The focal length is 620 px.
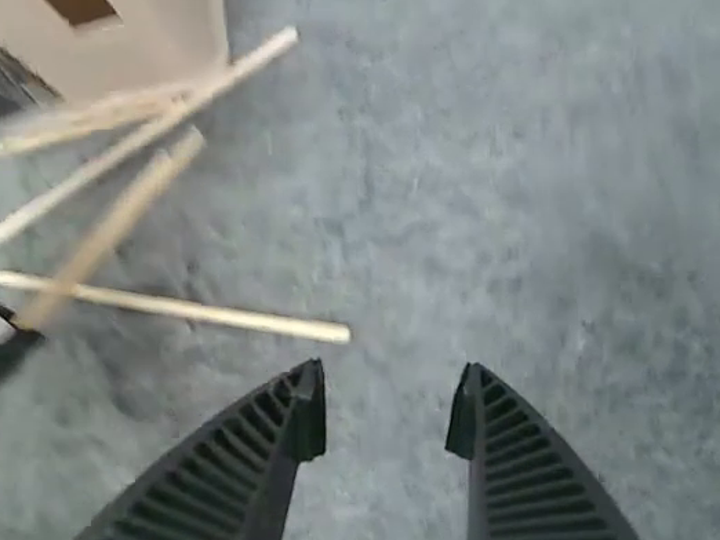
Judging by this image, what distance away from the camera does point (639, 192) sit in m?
0.261

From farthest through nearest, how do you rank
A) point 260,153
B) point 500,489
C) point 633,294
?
point 260,153 → point 633,294 → point 500,489

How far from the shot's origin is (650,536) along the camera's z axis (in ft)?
0.742

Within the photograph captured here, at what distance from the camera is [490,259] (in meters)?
0.266

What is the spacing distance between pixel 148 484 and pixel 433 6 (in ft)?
0.908

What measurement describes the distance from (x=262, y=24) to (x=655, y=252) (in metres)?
0.218

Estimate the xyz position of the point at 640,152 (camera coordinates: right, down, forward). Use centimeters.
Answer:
(12.0, -5.0, 26.6)

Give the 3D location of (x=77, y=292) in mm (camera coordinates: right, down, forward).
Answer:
(-132, 11, 295)

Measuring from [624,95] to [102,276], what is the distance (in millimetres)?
251

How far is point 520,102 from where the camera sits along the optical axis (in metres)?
0.283

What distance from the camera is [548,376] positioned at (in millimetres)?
248

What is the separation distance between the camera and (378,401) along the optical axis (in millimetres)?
258

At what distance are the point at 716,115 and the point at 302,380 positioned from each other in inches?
9.20

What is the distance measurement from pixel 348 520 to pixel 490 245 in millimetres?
128

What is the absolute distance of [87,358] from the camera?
0.932 feet

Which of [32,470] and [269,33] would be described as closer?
[32,470]

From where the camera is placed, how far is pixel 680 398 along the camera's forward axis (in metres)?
0.236

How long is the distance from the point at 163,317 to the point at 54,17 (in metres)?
0.133

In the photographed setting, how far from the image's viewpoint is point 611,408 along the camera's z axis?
240mm

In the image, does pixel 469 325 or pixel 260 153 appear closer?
pixel 469 325

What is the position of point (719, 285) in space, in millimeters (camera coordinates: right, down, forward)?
(142, 6, 245)

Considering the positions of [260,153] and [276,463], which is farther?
[260,153]

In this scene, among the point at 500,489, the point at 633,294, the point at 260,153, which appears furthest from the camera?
the point at 260,153
